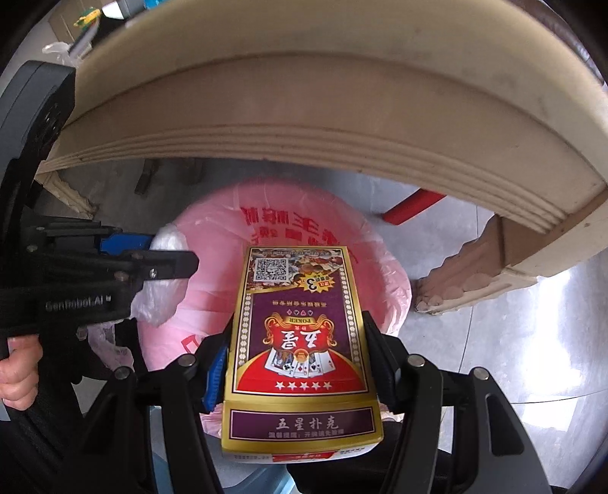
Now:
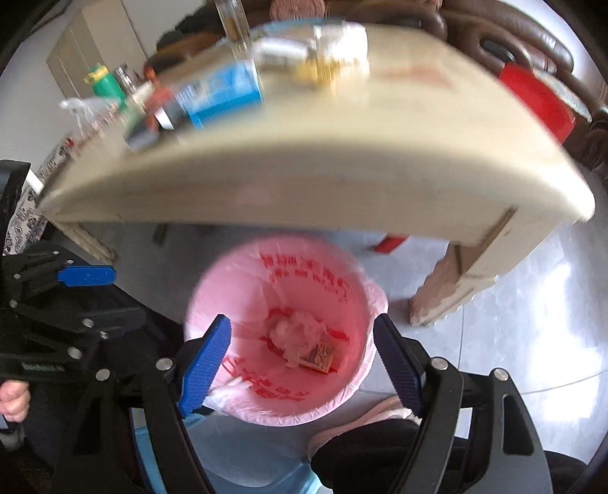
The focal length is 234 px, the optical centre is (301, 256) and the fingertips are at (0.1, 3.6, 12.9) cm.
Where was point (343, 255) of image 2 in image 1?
[354, 216]
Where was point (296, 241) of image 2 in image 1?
[290, 191]
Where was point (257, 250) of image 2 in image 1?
[237, 200]
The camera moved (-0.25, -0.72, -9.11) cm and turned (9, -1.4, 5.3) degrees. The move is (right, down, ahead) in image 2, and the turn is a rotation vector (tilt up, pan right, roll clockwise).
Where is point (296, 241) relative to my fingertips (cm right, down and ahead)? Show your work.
Match in image 1: (290, 191)
Lens distortion: too large to triangulate
Depth by eye: about 32.9 cm
Right of the camera = (x - centre x) * depth / focal length = (296 - 301) * 32.9 / 234 = -0.7 cm
Down from the camera = (y - centre y) * depth / focal length = (241 - 256) * 32.9 / 234 = -2.1 cm
From the fingertips = (right, down, depth) - fingertips = (-0.7, -2.1, 32.9) - (0.1, 3.6, 12.9) = (-0.8, -5.7, 20.0) cm
If I closed now, would that point be between the fingertips? no
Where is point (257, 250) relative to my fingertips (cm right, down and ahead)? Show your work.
Match in image 1: (237, 200)
Lens distortion: too large to triangulate
Depth by eye: about 34.5 cm
Right of the camera: about -6.6 cm
Down from the camera: about -1.0 cm
From the fingertips = (right, down, depth) - fingertips = (-6.6, -1.0, 34.5) - (0.1, 3.6, 12.9) = (-6.7, -4.6, 21.6) cm
If I closed now, would that point be between the fingertips? no
